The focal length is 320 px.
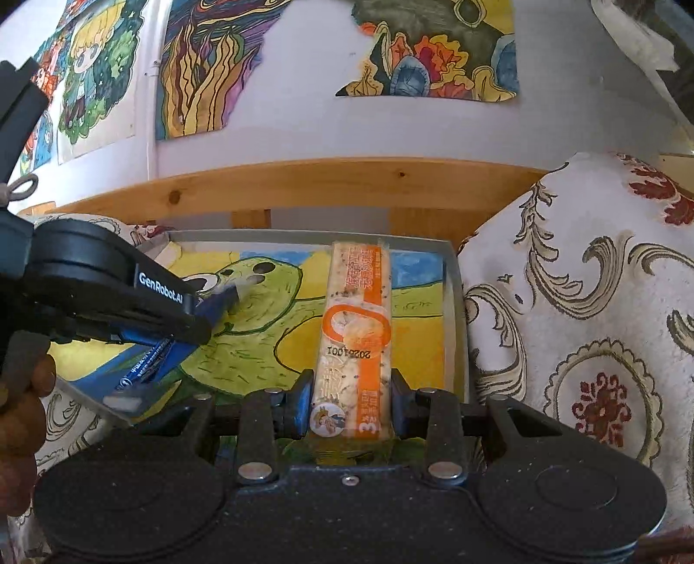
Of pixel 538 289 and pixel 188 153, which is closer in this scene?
pixel 538 289

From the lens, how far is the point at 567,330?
157 mm

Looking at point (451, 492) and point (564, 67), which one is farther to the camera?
point (564, 67)

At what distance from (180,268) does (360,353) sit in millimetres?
300

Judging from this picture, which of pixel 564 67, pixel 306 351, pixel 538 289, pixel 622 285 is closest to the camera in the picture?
pixel 622 285

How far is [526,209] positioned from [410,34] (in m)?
0.289

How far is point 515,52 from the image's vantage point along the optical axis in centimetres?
29.6

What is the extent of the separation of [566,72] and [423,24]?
209 millimetres

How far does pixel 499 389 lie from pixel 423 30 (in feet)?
1.401

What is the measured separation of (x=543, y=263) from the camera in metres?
0.193

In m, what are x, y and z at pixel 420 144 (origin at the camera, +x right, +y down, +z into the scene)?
(0.088, -0.195, 0.370)

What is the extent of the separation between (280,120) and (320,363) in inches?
14.67

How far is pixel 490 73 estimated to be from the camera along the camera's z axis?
0.318m

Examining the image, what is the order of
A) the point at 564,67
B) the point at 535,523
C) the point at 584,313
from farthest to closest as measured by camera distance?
the point at 564,67, the point at 584,313, the point at 535,523

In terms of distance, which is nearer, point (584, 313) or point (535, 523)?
point (535, 523)

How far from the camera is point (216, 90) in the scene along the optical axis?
36.7 cm

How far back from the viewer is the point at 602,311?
0.452 feet

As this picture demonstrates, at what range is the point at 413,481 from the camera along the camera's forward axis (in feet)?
0.178

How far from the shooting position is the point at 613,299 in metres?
0.132

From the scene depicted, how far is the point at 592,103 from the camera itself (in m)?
0.297

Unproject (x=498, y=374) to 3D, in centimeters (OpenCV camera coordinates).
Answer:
(7.2, 3.7, 14.5)

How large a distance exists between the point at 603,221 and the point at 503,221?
0.313 feet

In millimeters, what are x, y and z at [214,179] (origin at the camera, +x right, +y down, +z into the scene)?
(-166, -145, 352)
